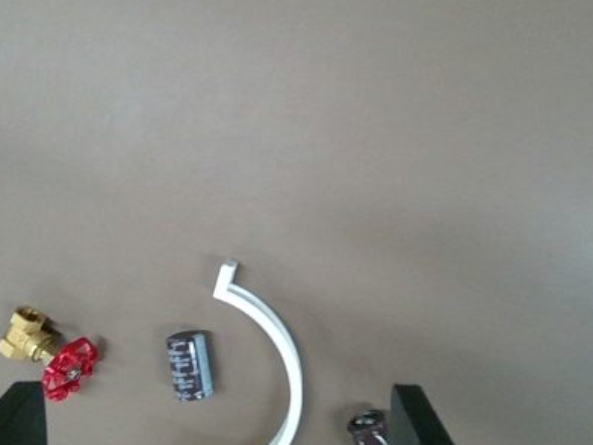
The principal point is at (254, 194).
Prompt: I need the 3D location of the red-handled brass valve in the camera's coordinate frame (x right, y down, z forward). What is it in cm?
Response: (-13.6, 12.5, 43.3)

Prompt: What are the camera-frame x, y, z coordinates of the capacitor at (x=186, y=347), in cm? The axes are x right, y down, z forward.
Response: (-5.0, 11.4, 43.5)

